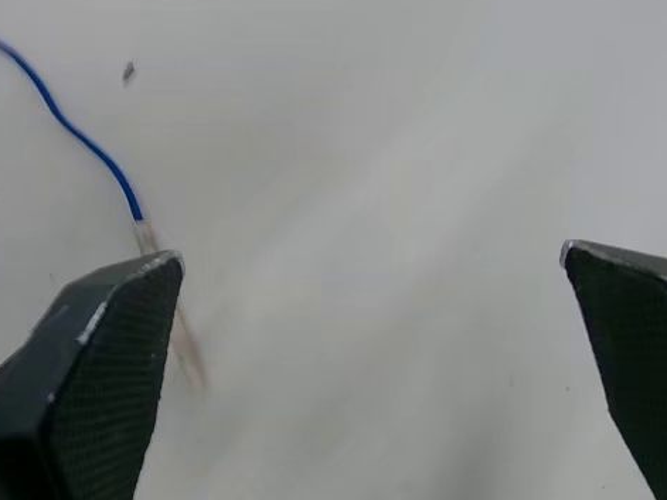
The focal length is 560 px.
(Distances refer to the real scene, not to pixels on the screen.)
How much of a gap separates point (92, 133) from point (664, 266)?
0.161m

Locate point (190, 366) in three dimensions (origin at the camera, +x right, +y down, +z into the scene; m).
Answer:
(-0.036, 0.029, 0.140)

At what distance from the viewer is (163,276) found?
0.307 ft

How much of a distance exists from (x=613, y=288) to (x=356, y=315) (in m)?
0.080

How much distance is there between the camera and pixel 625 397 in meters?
0.086

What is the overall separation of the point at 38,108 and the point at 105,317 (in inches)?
5.37

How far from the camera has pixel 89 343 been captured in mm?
64

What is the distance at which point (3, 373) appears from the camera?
6.1cm

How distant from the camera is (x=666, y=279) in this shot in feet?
0.238

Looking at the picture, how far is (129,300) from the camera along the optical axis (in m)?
0.076

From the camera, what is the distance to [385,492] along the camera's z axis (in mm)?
128

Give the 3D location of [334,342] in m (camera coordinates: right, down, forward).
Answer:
(0.000, 0.025, 0.151)

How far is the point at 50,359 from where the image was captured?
0.061 metres

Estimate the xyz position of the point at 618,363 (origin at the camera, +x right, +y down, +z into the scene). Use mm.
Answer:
(45, 18, 88)

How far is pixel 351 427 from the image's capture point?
13.8 cm
